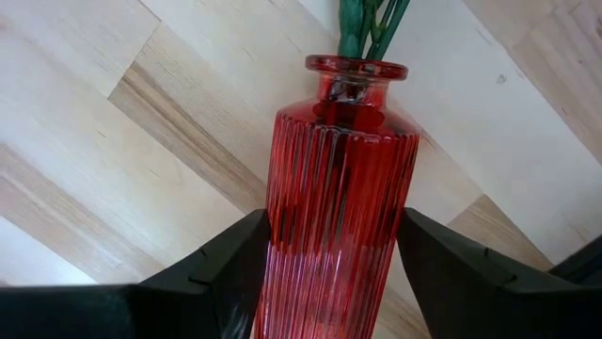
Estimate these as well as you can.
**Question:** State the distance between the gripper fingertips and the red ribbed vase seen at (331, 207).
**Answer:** 1.4 cm

